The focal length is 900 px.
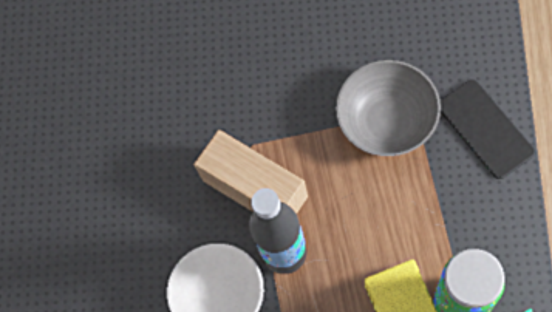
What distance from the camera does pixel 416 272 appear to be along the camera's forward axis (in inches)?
44.95

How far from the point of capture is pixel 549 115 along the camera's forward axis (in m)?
1.875

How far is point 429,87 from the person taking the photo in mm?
1230

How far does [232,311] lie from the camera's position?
3.883 feet

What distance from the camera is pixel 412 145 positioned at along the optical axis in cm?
121.6

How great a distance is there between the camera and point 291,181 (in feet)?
3.832

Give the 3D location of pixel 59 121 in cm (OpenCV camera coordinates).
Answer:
(-31.1, -4.9, 131.2)

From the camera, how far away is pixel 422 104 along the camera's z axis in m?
1.245

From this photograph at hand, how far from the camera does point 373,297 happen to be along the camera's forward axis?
113.6 cm

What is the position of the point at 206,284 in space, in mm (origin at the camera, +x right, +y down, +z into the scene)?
(-94, 174, 1200)

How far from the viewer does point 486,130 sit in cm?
123.2
